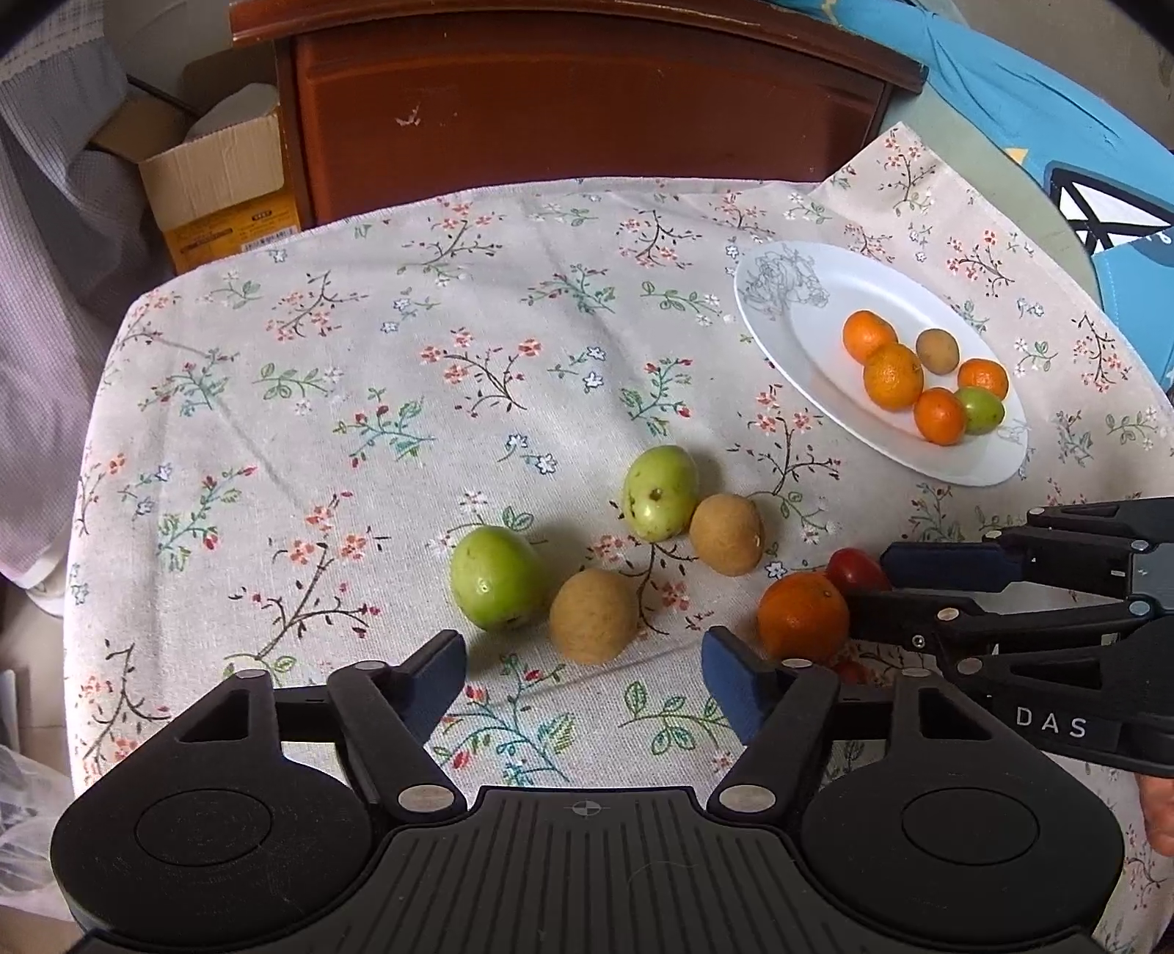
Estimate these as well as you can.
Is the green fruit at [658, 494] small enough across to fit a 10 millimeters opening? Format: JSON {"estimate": false}
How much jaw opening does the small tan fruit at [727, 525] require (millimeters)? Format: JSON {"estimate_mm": 26}
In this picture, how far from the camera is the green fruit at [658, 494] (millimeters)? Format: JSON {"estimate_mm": 185}
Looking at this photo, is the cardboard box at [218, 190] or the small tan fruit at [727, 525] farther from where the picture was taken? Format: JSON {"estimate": "cardboard box"}
